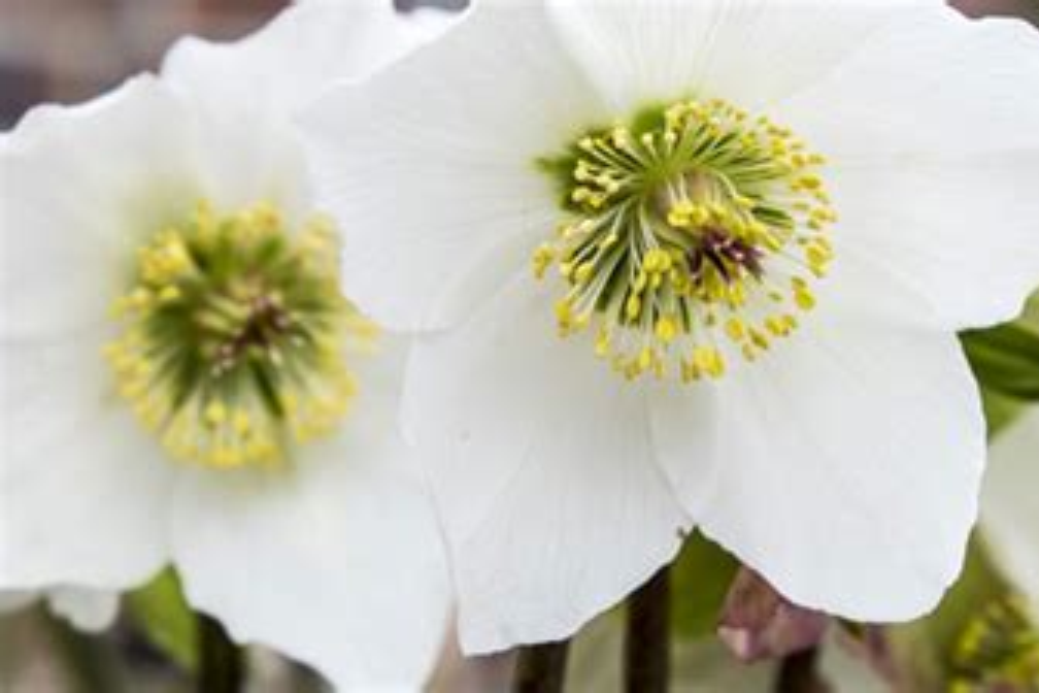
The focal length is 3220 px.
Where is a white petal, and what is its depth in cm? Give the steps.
Pixel: (536, 471)
Endpoints: (493, 301), (576, 629)
Size in the image = sqrt((576 - 493)^2 + (629 - 301)^2) = 338 px
Physical size ≈ 2.8 cm
Depth = focal length * physical size / size in the image = 3220 * 2.8 / 338 = 26.7 cm
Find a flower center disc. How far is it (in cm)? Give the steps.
Pixel: (688, 239)
Endpoints: (558, 317), (820, 159)
Size in the image = sqrt((820 - 558)^2 + (317 - 159)^2) = 306 px
Physical size ≈ 2.6 cm
Depth = focal length * physical size / size in the image = 3220 * 2.6 / 306 = 27.4 cm
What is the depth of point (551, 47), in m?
0.260
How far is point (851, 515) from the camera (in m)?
0.266
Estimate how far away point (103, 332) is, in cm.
31.7
